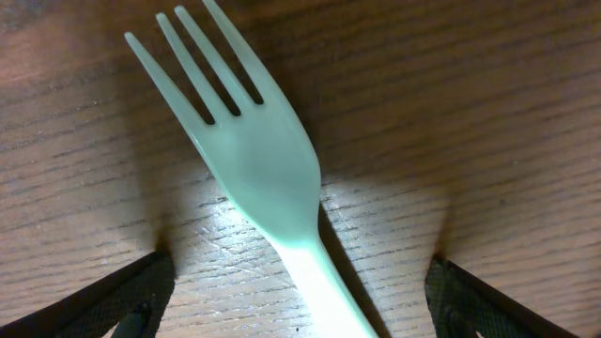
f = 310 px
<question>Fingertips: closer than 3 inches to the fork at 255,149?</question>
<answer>Yes</answer>
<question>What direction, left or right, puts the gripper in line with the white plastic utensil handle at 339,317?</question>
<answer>Right</answer>
